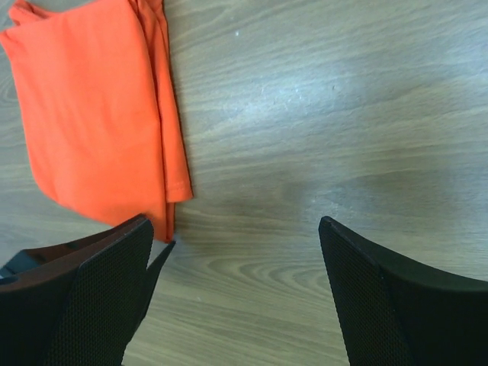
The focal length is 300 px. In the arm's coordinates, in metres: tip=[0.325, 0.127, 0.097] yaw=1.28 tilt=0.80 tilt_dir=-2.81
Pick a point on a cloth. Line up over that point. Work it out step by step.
Cloth: pixel (90, 64)
Going straight down, the gripper lands at: (296, 187)
Error right in the picture ~ -0.180 m
Error up in the picture ~ 0.094 m
Picture right, in the arm's axes = (cos(yaw), sin(yaw)) = (cos(1.28), sin(1.28)) = (0.287, 0.958)
Picture up, in the arm's axes = (-sin(yaw), cos(yaw)) = (-0.958, 0.287)
Move = error right * picture right + error up * picture up = -0.180 * (0.287, 0.958) + 0.094 * (-0.958, 0.287) = (-0.142, -0.145) m
Target = tip + move = (0.325, 0.127) + (-0.142, -0.145) = (0.183, -0.018) m
Length of the move = sqrt((-0.142)**2 + (-0.145)**2) = 0.203 m
Lined up already (within 0.02 m)? 0.203 >= 0.02, so no
